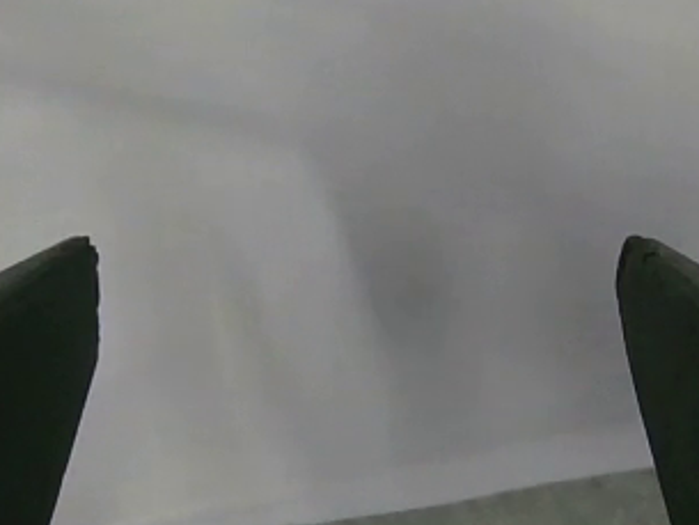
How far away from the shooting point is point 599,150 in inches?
8.25

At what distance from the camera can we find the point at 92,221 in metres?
0.236

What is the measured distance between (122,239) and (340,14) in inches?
3.32

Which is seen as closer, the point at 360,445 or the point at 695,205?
the point at 695,205

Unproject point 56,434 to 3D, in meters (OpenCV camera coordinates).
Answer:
(-0.042, 0.024, 0.135)

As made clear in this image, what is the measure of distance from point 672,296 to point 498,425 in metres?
0.141

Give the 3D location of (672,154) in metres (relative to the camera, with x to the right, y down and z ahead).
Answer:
(0.076, -0.025, 0.208)

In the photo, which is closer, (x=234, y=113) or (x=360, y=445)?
(x=234, y=113)

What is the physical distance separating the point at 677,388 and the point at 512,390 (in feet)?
0.428

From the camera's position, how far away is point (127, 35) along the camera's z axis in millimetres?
207

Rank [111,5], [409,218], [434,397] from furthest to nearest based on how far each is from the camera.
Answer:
1. [434,397]
2. [409,218]
3. [111,5]

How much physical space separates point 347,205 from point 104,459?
11.0cm

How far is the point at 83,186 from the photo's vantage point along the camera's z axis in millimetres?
231

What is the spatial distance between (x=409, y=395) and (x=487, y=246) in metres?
0.051

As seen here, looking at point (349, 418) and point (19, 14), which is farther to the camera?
point (349, 418)

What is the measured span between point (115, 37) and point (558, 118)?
0.344 feet

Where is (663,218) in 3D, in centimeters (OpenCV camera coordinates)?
(7.7, -1.1, 21.7)

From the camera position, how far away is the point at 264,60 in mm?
207

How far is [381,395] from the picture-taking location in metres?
0.254

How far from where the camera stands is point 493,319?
0.238 meters

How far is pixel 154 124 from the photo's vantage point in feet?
0.719

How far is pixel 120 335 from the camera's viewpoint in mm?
253

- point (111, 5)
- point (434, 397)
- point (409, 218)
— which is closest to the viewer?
point (111, 5)
